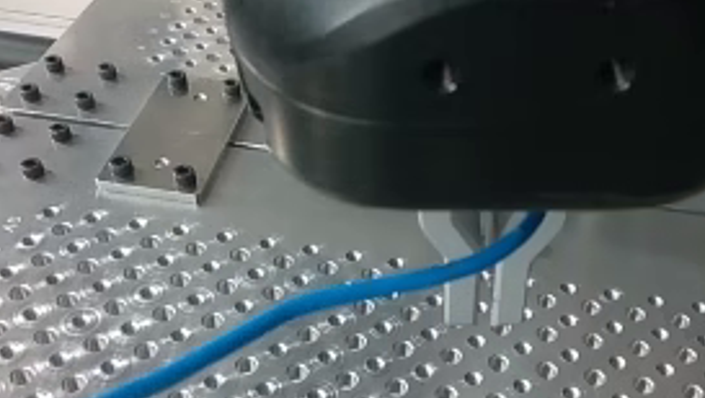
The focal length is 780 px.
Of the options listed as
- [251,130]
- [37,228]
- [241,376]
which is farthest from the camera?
[251,130]

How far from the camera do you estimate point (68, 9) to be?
1.799 metres

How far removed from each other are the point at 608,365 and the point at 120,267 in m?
0.213

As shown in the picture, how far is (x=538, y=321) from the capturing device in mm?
332

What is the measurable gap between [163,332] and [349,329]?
0.245 feet

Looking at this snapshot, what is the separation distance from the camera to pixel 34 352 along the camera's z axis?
31.4cm

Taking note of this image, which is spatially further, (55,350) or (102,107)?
(102,107)

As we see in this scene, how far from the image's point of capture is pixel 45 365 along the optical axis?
1.014 feet

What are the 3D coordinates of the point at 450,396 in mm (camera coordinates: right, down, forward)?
(39, 78, 304)

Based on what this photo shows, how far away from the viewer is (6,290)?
33.9 cm

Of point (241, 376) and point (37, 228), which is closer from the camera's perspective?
point (241, 376)

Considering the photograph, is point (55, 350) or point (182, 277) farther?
point (182, 277)

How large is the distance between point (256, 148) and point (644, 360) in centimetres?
22.2

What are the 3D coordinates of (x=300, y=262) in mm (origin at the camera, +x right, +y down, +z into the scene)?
(-23, 29, 356)

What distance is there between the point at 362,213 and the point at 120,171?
0.116m

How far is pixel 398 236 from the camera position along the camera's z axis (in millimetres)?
372

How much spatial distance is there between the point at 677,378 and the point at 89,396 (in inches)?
9.14

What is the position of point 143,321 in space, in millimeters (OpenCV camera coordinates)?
(-85, 50, 327)

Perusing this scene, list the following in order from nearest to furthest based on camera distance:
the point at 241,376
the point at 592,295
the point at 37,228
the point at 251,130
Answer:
the point at 241,376 → the point at 592,295 → the point at 37,228 → the point at 251,130

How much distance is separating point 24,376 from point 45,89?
0.642ft

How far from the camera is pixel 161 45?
49.4 centimetres

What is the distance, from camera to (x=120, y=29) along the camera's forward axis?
0.505m

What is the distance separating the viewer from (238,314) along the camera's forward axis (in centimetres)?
33.1
